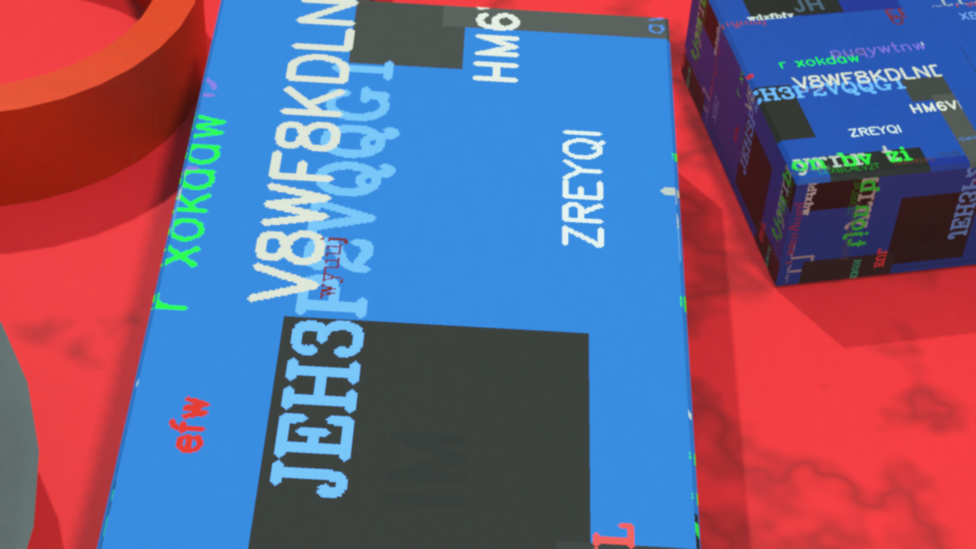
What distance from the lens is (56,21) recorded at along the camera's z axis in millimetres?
433

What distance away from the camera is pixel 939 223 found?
0.38m

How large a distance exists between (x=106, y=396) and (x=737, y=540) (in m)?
0.12

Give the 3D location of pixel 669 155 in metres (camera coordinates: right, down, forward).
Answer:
(0.034, -0.022, 0.355)

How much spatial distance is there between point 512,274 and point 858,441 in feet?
0.24

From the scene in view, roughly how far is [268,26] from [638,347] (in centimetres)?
10.9

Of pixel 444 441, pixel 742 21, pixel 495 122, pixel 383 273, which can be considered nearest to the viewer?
pixel 444 441

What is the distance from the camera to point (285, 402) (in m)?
0.31

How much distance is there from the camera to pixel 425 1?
1.461 feet

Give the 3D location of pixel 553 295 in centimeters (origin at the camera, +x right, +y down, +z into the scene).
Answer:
(1.1, 0.4, 32.6)

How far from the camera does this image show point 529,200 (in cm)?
34.3

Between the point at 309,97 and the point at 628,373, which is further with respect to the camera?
the point at 309,97

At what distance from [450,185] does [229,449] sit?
72mm

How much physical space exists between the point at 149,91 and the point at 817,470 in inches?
6.08

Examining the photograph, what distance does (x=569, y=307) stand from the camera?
324 mm

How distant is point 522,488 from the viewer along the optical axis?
0.968 feet

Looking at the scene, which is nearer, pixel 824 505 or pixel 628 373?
pixel 628 373

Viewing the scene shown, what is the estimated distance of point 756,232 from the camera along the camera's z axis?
15.31 inches

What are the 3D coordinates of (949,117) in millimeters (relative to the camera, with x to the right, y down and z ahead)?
(91, -31, 378)

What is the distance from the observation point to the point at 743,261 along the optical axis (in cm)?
38.6

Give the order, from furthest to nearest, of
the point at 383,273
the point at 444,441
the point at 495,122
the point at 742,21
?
the point at 742,21
the point at 495,122
the point at 383,273
the point at 444,441

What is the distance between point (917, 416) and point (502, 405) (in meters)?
0.09
